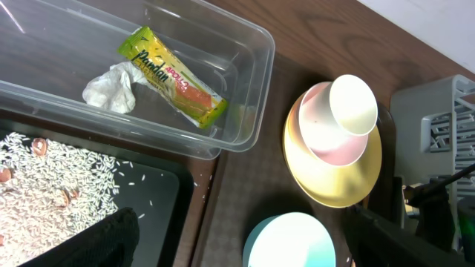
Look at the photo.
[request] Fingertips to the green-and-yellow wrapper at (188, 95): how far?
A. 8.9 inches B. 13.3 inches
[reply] A. 8.9 inches
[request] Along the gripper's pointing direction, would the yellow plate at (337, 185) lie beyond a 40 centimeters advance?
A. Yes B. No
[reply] B. No
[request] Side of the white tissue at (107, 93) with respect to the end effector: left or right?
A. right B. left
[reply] B. left
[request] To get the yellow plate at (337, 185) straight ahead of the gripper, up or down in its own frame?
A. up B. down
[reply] B. down
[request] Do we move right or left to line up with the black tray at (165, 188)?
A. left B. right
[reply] A. left
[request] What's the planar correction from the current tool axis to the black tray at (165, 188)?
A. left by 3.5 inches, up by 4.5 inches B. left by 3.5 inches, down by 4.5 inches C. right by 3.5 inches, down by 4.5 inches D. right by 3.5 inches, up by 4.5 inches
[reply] B. left by 3.5 inches, down by 4.5 inches
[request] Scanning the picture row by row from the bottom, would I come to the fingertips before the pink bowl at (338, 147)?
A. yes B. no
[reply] A. yes
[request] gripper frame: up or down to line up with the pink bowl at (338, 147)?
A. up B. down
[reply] B. down
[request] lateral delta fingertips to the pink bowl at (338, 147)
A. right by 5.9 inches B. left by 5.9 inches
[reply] A. right by 5.9 inches
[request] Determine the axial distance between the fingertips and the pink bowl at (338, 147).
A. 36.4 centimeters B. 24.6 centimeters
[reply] B. 24.6 centimeters
